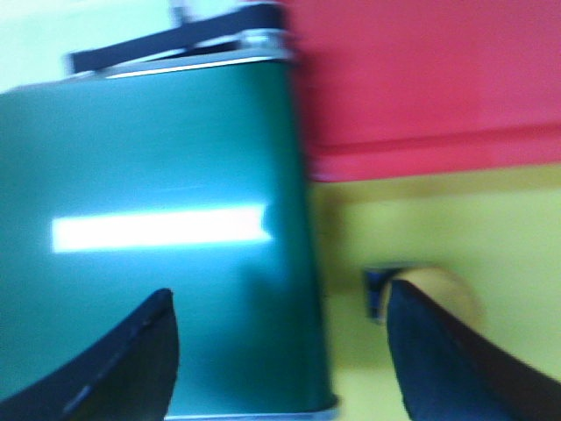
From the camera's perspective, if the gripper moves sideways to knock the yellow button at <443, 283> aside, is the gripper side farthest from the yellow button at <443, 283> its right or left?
Left.
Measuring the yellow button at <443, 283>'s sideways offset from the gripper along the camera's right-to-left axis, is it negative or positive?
Negative.
